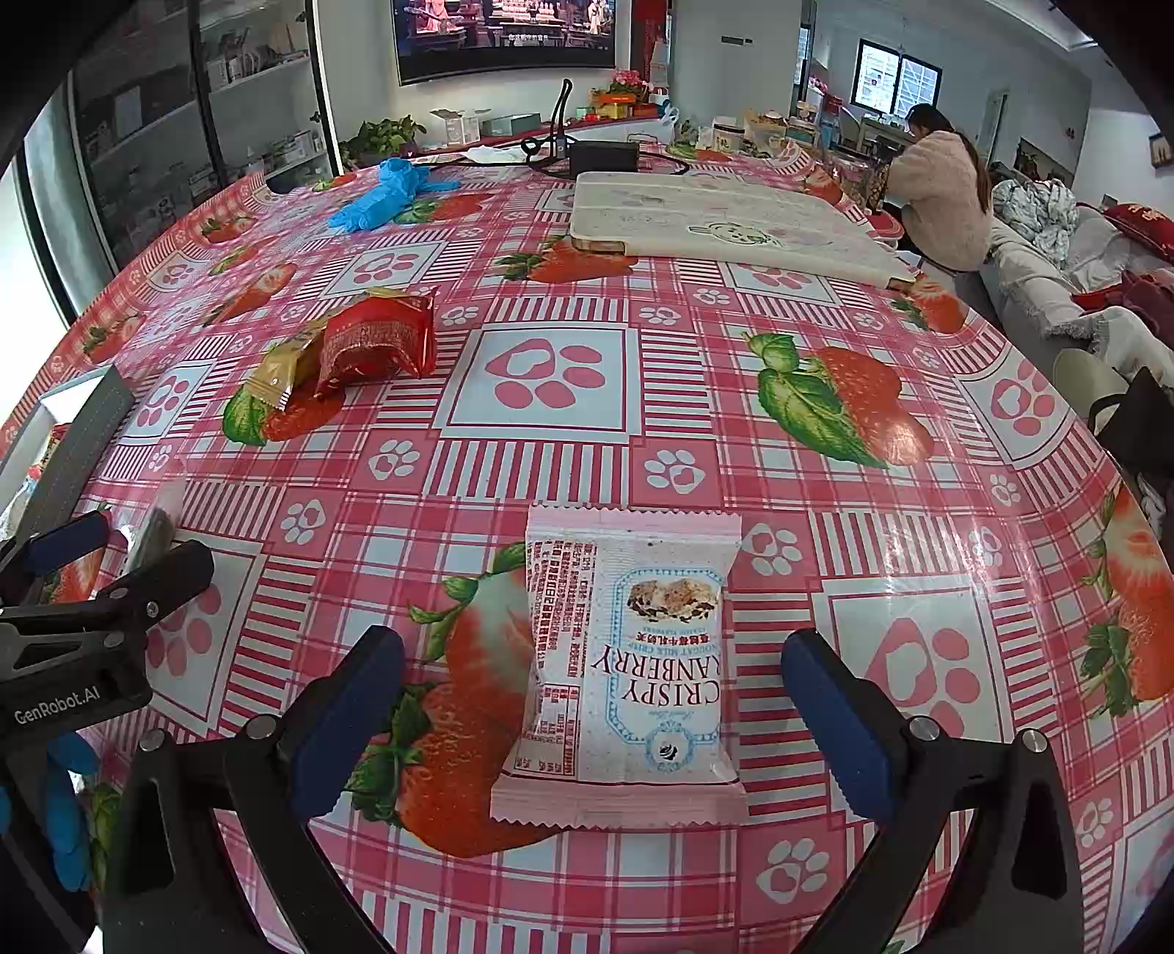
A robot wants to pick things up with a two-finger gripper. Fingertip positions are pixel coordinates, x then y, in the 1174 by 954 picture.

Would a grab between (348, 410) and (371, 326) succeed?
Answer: Yes

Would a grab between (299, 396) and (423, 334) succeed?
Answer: No

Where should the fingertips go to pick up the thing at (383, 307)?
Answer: [[386, 404], [446, 315]]

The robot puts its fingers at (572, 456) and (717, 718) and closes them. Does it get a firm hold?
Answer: No

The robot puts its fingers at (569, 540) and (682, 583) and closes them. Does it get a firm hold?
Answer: No

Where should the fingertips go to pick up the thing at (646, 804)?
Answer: [[489, 659], [750, 665]]

